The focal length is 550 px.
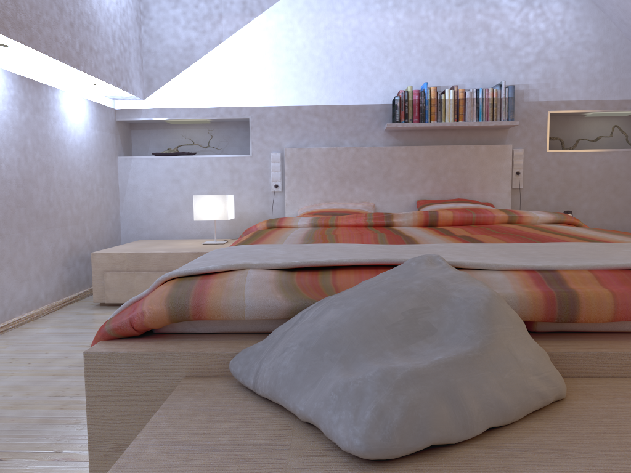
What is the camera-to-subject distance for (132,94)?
12.7 ft

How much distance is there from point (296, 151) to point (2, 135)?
1.91m

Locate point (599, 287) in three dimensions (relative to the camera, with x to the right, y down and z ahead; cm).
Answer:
(63, 11, 122)

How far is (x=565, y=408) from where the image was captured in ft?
3.13

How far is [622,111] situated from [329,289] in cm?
369

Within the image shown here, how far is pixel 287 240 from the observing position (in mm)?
2185

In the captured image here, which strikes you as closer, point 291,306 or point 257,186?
point 291,306

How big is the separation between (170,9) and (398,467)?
403cm

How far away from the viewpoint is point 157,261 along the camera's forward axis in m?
3.25

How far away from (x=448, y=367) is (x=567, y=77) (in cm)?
376

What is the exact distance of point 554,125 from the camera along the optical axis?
4.30 meters

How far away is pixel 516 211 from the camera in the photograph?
308cm

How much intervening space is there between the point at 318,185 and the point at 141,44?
1683 millimetres

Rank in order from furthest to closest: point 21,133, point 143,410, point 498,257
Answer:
point 21,133
point 498,257
point 143,410

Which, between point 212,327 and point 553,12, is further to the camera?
point 553,12

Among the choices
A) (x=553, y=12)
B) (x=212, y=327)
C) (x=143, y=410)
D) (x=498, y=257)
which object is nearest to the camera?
(x=143, y=410)

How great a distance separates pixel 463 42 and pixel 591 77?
0.96 metres

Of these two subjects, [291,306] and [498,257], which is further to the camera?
[498,257]

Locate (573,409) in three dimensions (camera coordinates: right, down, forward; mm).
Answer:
(447, 301, 947)

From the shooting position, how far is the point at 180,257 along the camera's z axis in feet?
10.6

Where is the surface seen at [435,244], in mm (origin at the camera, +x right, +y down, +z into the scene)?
(384, 27, 1742)

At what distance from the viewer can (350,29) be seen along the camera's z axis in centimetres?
400

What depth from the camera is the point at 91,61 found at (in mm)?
3227
